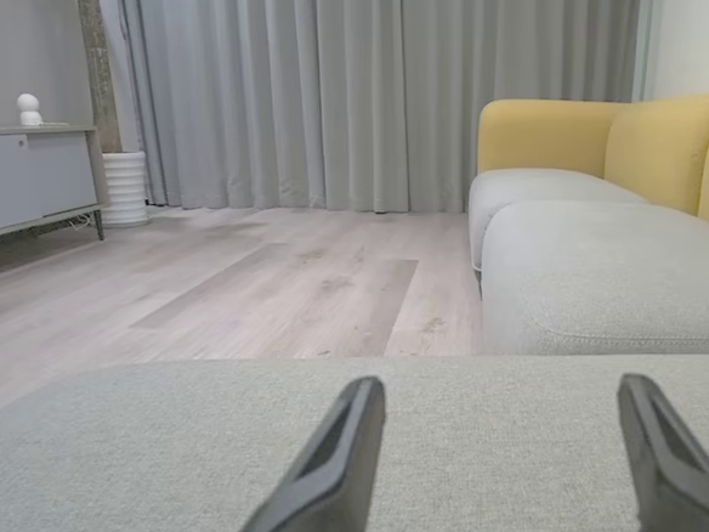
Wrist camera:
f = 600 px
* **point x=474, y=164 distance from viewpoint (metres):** 3.77
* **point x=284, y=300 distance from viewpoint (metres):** 2.02
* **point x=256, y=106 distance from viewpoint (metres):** 3.95
